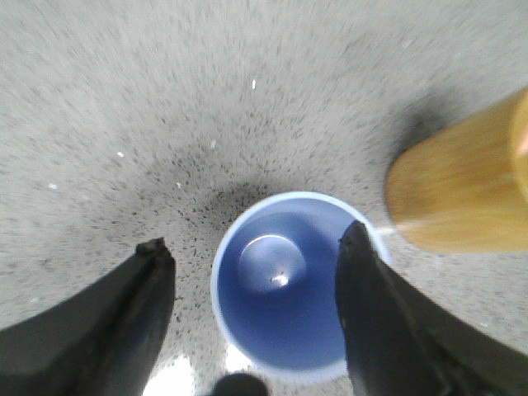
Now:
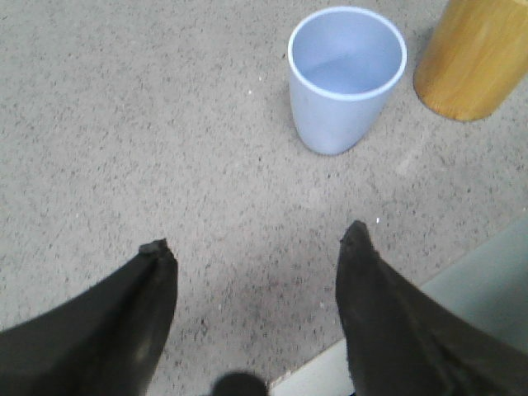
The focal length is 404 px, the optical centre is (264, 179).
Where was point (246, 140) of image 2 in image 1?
hidden
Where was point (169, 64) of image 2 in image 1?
[38, 158]
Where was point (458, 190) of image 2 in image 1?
hidden
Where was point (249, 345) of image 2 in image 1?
out of view
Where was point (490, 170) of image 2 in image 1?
hidden
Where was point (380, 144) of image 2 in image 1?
hidden
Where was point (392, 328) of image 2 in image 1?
on the gripper
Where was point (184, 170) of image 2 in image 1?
hidden
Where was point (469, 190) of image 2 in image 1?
hidden
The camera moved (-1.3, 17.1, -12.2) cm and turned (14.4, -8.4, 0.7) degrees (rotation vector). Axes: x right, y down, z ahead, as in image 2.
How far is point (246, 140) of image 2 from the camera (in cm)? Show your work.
Same point in image 1: hidden, so can't triangulate
Depth ≈ 36.4 cm
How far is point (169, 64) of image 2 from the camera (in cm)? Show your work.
Same point in image 1: (38, 158)
Lens distortion: small
With the camera's turn undone = (38, 158) rotated by (-14.4, 8.4, -0.7) degrees = (108, 261)
Disparity in y = 261 - 64 = 197 px
Pixels from centre = 261 - 179 = 82 px
Depth = (focal length × move down - pixels from centre × move ahead) / disparity = (404 × 17.1 - 82 × (-12.2)) / 197 = (6908.4 - (-1000.4)) / 197 = 7908.8 / 197 = 40.1 cm
